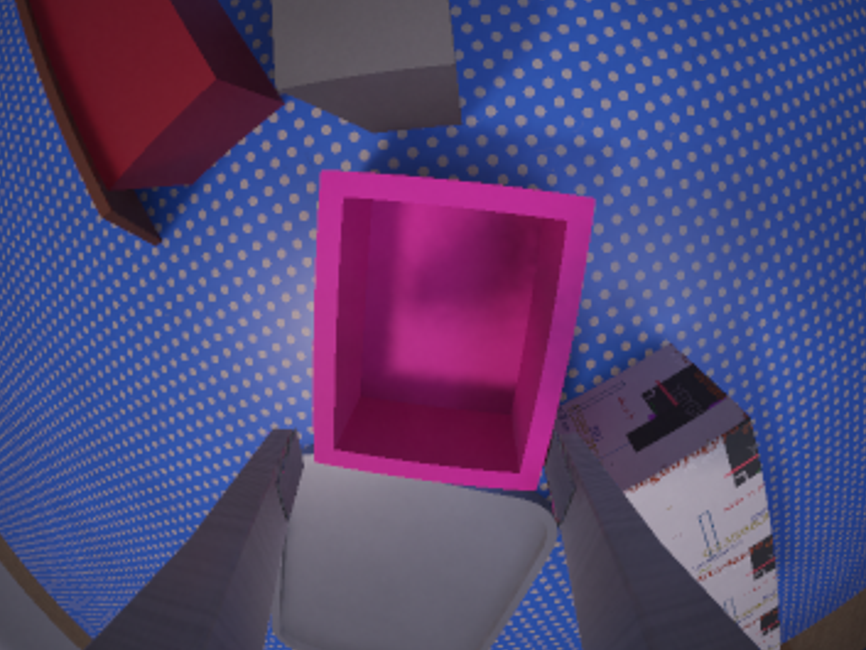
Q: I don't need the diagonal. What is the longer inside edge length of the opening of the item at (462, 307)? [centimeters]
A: 9.8
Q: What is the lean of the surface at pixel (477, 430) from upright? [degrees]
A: 0
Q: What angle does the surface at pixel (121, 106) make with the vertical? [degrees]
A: 90
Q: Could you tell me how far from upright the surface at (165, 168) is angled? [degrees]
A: 0
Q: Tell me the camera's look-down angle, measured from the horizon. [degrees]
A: 71
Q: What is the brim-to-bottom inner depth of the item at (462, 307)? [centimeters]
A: 4.8
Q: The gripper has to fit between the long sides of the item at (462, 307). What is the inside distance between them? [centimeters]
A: 7.4
